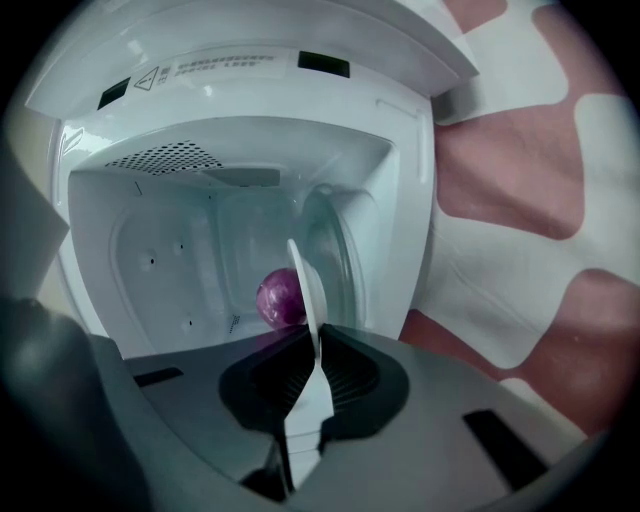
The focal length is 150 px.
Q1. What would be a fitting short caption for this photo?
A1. Gripper reaching into an open microwave

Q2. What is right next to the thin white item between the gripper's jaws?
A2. A round purple object

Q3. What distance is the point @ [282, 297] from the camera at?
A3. The camera is 4.2 inches from the point @ [282, 297].

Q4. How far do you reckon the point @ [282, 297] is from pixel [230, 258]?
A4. 9.0 inches or so.

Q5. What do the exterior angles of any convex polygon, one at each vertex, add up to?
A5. They add up to 360 degrees.

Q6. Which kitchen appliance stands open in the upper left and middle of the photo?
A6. A microwave

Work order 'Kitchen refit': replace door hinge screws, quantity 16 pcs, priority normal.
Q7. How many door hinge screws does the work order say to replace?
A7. The work order calls for 16 pcs of door hinge screws.

